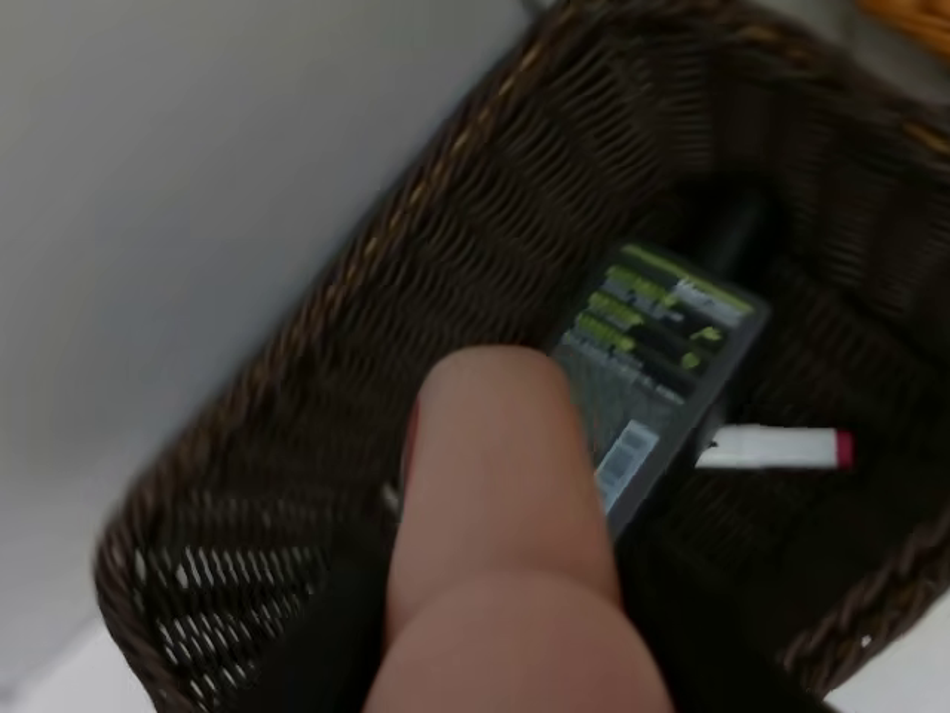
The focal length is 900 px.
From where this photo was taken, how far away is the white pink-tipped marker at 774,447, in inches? 12.5 inches
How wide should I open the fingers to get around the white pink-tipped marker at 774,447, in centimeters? 1.5 centimeters
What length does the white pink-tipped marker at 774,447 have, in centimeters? 4.8 centimeters
